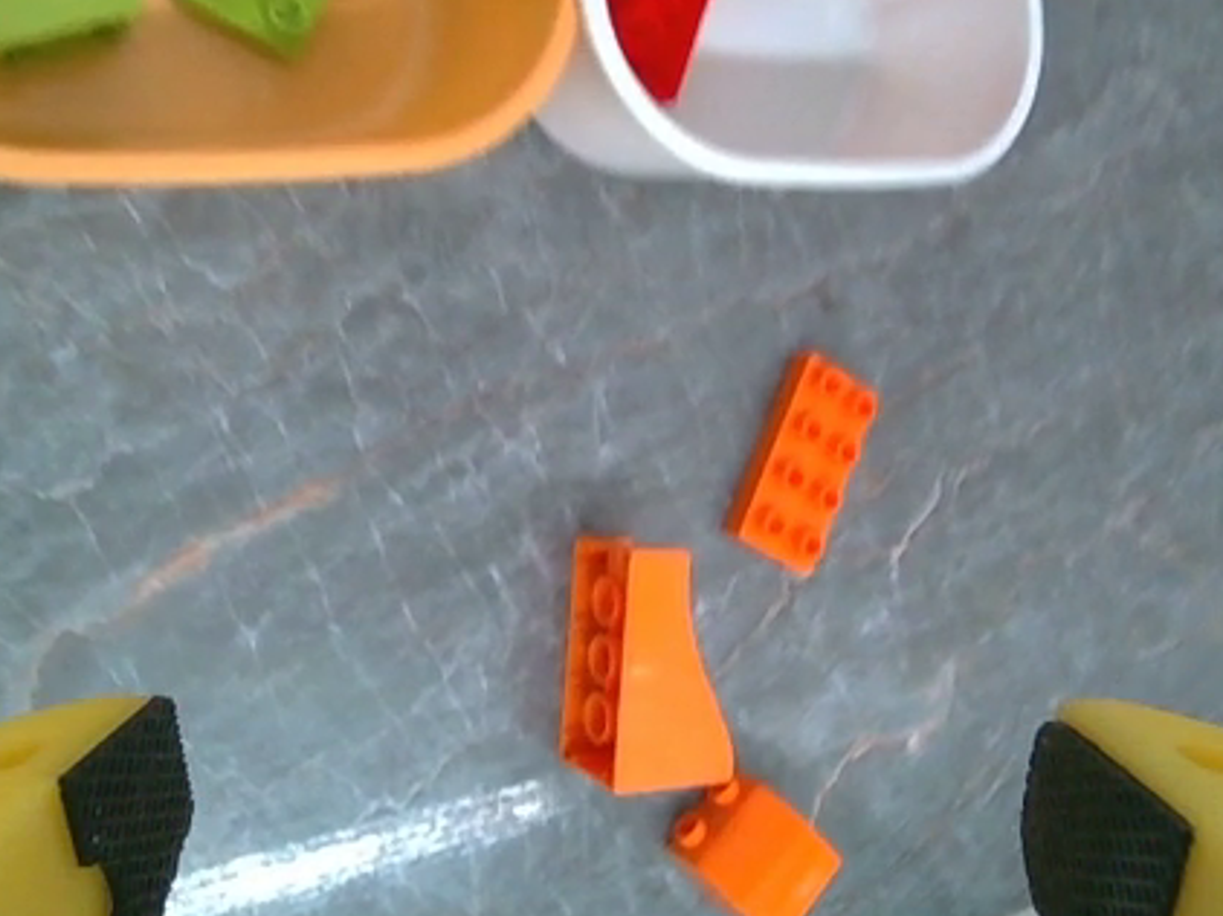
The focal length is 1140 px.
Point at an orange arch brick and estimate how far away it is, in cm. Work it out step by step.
Location: (641, 711)
Edges: (646, 549), (646, 789)
Span in pixels = 789 - 549 = 240 px
Physical span ≈ 6.3 cm
Distance from the camera = focal length · physical span / span in pixels = 1140 · 6.3 / 240 = 29.9 cm
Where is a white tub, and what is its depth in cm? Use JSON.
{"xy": [873, 50], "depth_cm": 38.1}
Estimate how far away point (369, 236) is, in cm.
30.1
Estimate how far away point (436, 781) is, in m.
0.30
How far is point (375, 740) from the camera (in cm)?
29.7
